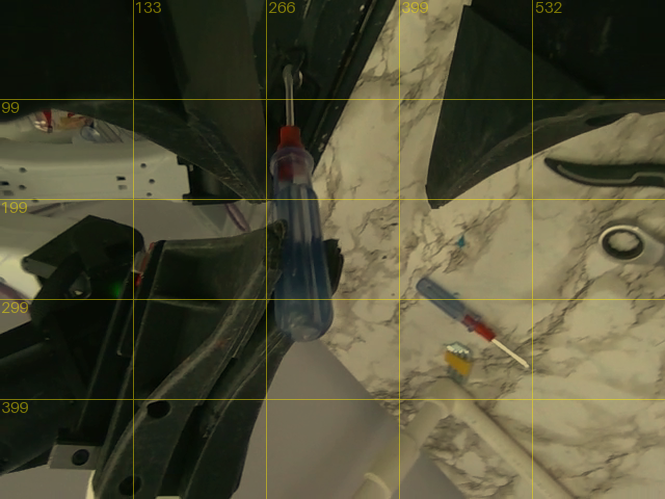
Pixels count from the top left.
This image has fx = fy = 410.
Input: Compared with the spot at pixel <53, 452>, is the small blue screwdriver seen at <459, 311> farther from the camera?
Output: Yep.
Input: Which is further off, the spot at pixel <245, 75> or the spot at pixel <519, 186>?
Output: Of the spot at pixel <245, 75> and the spot at pixel <519, 186>, the one farther from the camera is the spot at pixel <519, 186>.
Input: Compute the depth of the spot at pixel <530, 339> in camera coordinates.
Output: The image puts the spot at pixel <530, 339> at a depth of 43.5 cm.
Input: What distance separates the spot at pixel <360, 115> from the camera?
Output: The camera sees the spot at pixel <360, 115> at a depth of 45.1 cm.
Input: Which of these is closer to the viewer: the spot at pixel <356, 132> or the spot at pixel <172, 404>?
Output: Out of the spot at pixel <356, 132> and the spot at pixel <172, 404>, closest to the camera is the spot at pixel <172, 404>.
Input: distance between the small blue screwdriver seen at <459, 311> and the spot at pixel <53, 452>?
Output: Straight-line distance, the small blue screwdriver seen at <459, 311> to the spot at pixel <53, 452>: 40.2 cm.
